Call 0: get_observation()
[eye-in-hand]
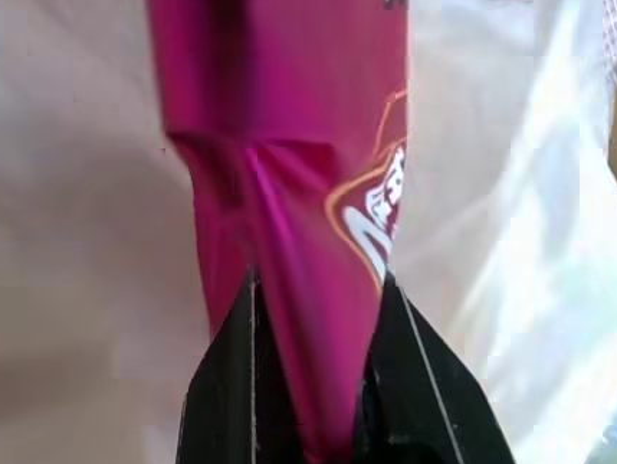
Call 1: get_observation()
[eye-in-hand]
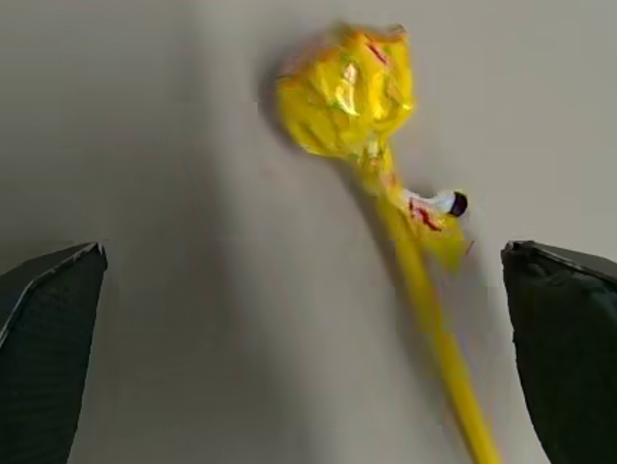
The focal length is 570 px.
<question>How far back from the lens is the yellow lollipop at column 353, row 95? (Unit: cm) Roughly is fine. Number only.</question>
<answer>10</answer>
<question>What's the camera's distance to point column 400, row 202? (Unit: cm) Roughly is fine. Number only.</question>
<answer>11</answer>
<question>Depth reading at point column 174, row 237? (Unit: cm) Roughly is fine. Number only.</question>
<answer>10</answer>
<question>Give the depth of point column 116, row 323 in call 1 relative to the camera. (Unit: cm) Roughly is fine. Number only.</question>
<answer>10</answer>
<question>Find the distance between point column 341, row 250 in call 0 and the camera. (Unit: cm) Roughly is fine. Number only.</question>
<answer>7</answer>
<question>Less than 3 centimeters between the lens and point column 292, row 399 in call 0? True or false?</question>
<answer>False.</answer>
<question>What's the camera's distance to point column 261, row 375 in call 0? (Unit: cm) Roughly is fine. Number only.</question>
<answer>6</answer>
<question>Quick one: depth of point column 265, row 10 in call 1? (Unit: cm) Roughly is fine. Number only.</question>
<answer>12</answer>
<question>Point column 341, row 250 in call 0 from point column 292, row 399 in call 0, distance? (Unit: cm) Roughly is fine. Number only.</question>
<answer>2</answer>
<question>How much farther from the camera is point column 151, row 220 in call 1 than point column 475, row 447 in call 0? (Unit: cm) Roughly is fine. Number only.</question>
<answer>4</answer>
